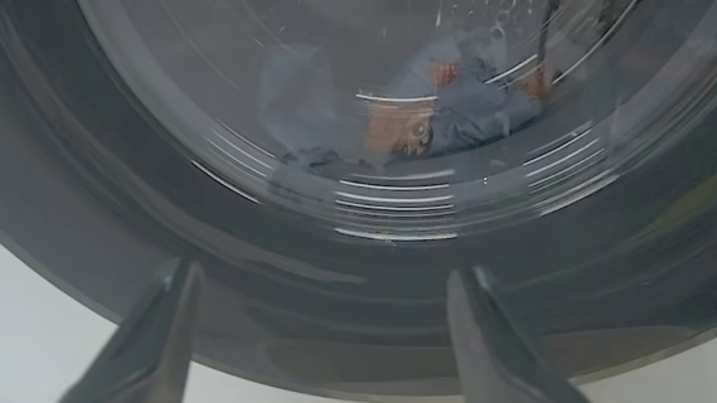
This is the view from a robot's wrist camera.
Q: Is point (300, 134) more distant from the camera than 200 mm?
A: Yes
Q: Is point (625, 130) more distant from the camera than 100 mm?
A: Yes
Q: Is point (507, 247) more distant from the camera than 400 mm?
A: No
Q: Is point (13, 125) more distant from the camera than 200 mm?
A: Yes
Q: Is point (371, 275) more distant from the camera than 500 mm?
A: No
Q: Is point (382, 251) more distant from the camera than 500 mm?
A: No
